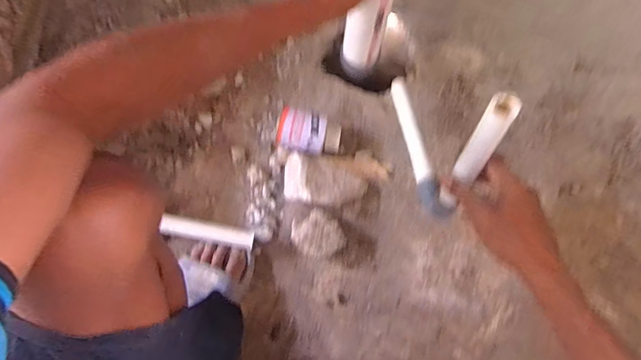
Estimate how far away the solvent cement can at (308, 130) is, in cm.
67.4
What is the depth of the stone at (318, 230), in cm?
65.6
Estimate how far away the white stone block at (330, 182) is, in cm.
66.4
